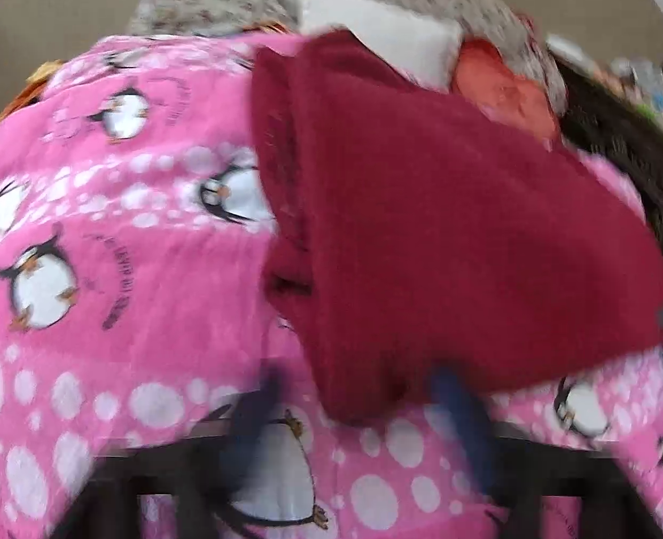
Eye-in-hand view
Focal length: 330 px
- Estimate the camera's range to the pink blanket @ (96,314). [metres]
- approximately 0.102 metres
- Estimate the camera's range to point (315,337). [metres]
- approximately 0.128 metres
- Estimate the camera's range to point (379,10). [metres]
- approximately 0.588 metres
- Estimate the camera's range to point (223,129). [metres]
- approximately 0.169 metres
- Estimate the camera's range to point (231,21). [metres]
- approximately 0.563 metres
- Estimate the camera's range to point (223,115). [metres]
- approximately 0.170 metres
